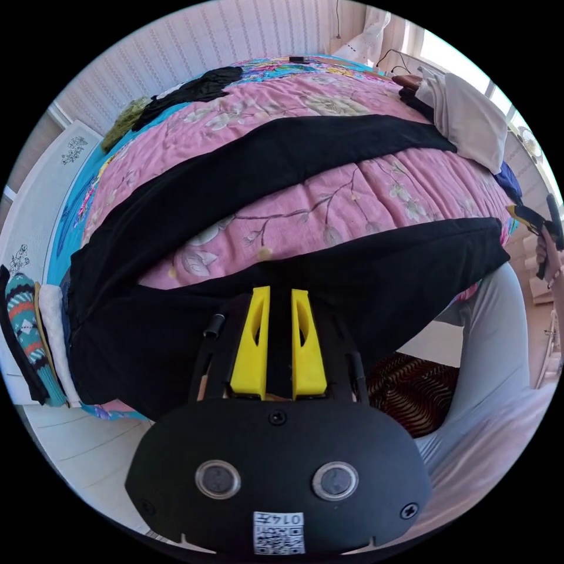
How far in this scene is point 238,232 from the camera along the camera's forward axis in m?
0.25

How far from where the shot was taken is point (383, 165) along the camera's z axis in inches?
10.34

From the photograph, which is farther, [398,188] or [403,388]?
[403,388]

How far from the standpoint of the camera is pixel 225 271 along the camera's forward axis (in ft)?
0.79

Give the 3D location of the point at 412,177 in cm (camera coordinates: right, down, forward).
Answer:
(28.6, -24.8, 25.3)

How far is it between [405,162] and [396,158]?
0.02m

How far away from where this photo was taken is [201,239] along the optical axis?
0.820 ft

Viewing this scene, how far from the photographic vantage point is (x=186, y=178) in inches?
9.09

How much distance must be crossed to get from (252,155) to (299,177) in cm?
10.2

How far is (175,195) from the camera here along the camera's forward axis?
0.749 feet

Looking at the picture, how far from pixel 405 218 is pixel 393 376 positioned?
0.57 metres

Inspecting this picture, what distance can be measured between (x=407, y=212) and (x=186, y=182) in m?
0.41

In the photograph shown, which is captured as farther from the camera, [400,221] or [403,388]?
[403,388]

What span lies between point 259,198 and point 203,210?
0.10 m

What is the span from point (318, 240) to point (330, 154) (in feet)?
0.64

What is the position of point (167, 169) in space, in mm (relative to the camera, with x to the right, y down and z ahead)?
(-301, -303, 293)

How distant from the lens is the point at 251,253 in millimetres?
241

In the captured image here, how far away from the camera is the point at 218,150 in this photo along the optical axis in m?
0.24

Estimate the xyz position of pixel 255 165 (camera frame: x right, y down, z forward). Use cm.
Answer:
(-5.2, -21.8, 24.7)

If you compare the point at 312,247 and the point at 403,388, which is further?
the point at 403,388

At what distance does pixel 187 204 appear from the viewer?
0.760 ft
